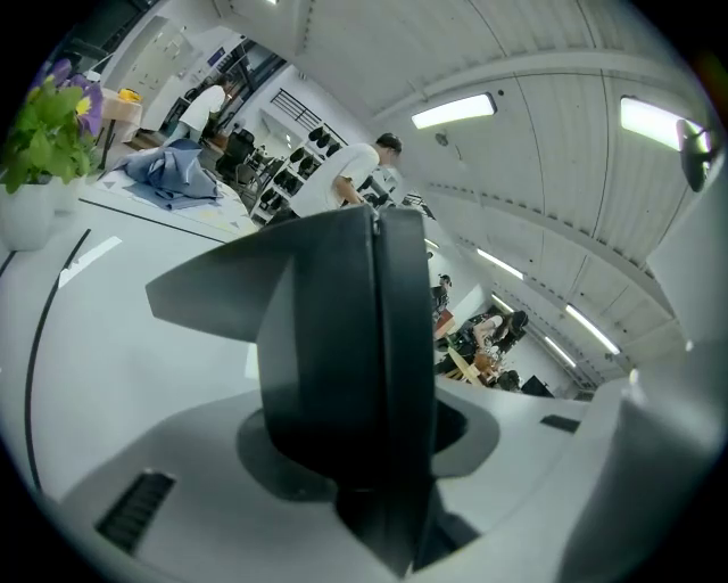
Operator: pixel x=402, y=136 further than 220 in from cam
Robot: no
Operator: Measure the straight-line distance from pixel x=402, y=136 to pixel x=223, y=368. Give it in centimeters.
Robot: Looks like 405.3 cm.
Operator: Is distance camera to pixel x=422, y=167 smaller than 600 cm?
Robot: yes
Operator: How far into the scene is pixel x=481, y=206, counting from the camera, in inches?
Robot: It's about 102.1 in away.
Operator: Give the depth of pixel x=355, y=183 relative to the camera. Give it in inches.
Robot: Close to 43.0 in.
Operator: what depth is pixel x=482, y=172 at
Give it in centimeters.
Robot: Approximately 203.3 cm.
